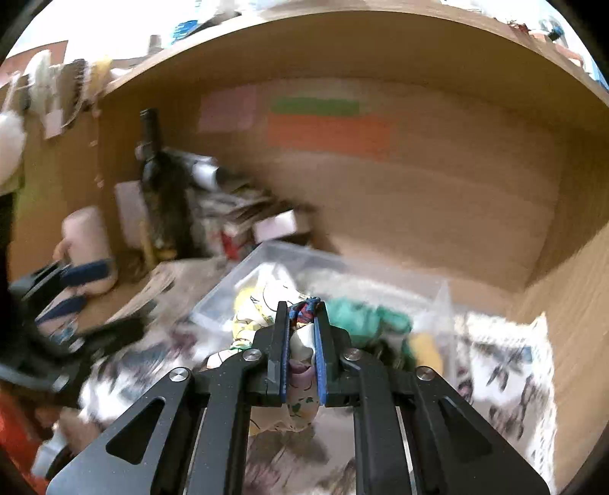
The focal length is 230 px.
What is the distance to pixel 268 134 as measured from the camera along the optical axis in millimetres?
377

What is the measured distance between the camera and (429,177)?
29.9cm

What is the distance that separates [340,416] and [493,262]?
339 millimetres

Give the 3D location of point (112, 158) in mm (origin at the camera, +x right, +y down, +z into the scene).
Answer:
(-358, -180, 317)

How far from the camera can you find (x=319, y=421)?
184 millimetres

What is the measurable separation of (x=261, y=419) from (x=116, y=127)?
508mm

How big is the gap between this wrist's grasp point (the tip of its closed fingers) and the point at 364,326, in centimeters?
8.6

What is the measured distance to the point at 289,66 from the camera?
0.790 feet

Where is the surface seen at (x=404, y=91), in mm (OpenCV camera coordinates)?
(150, -231, 255)

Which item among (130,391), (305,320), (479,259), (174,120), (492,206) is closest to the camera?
(305,320)

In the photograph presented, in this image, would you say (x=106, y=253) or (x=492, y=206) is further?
(x=106, y=253)

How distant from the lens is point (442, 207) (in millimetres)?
309

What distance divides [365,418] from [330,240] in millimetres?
382

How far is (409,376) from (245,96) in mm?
458

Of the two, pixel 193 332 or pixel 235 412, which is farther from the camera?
pixel 193 332

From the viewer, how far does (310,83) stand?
0.996 ft

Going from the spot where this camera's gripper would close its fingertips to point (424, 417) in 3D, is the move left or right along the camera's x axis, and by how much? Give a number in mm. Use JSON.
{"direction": "right", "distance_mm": 33}

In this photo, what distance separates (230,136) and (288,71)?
18.7cm

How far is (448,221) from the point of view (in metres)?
0.31

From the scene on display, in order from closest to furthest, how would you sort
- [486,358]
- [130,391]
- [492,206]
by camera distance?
[130,391] → [486,358] → [492,206]

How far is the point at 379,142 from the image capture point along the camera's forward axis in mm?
310

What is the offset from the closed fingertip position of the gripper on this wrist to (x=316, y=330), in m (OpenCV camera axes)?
(0.006, -0.004, -0.033)

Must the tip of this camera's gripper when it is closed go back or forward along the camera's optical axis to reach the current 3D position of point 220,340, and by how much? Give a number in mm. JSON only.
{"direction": "forward", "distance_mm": 135}

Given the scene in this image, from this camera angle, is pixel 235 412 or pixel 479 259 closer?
pixel 235 412

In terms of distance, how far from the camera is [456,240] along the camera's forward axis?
31.9 cm

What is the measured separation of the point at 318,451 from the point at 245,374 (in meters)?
0.17

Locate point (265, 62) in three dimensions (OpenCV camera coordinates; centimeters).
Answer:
(-4.3, -23.8, 22.1)
